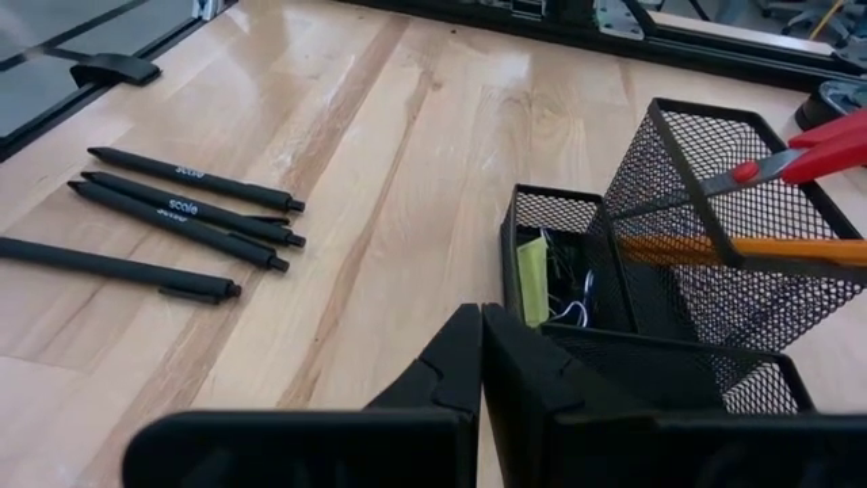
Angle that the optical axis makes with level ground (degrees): 47
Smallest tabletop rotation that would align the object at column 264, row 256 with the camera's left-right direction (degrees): 21
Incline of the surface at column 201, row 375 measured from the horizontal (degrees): 0
